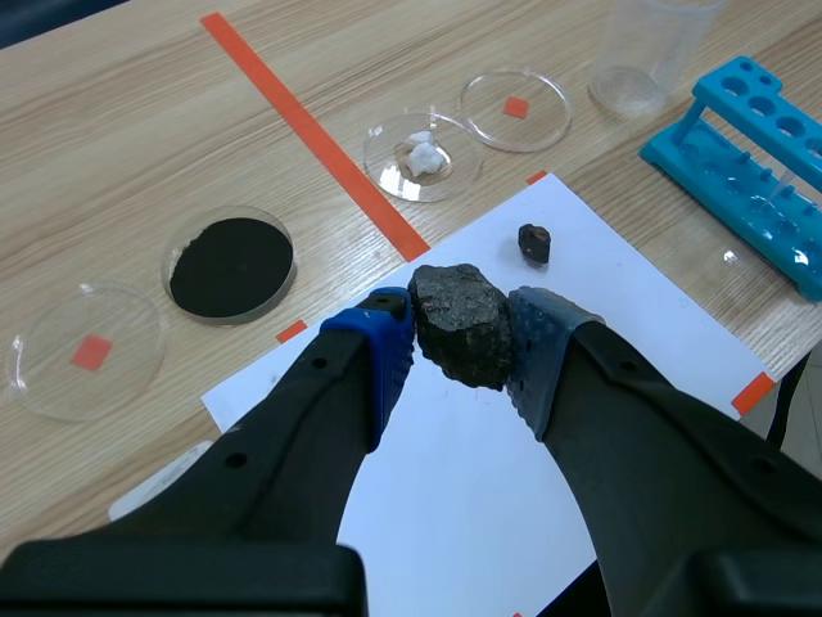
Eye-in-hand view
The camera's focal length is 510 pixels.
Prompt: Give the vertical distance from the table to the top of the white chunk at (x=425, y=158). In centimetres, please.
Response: 1.5 centimetres

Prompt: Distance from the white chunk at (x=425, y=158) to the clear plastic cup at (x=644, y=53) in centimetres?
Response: 17.8 centimetres

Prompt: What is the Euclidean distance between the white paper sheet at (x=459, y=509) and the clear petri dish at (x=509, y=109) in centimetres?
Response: 31.0 centimetres

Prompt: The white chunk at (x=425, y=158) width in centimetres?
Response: 2.5 centimetres

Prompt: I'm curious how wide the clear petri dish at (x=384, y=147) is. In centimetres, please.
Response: 8.8 centimetres

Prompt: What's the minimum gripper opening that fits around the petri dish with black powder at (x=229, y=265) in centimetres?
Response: 8.9 centimetres

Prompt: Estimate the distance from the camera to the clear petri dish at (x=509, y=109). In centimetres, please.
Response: 41.0 centimetres

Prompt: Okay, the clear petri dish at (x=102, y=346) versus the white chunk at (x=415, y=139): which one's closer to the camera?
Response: The clear petri dish

